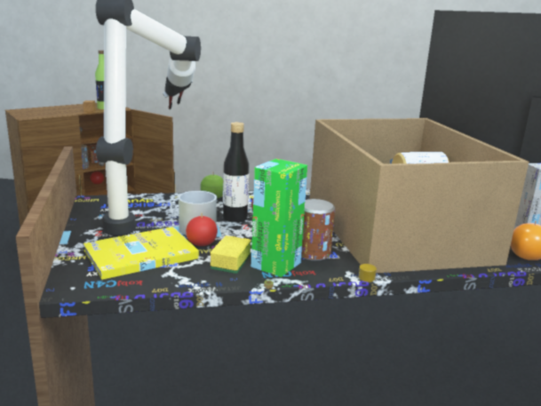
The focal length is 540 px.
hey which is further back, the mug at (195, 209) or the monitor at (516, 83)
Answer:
Looking at the mug at (195, 209) and the monitor at (516, 83), the one further back is the monitor.
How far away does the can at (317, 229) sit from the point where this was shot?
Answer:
The distance between the camera and the can at (317, 229) comes out to 1.07 m.
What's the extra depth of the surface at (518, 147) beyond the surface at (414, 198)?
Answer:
Along the viewing axis, the surface at (518, 147) lies beyond the surface at (414, 198) by 0.47 m.
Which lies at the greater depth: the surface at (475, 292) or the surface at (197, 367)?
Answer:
Between the surface at (475, 292) and the surface at (197, 367), the one lying at greater depth is the surface at (475, 292).
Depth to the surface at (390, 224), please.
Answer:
As far as I can tell, the surface at (390, 224) is 1.03 m from the camera.
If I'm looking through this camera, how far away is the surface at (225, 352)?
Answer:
Looking through the camera, the surface at (225, 352) is about 2.16 m away.
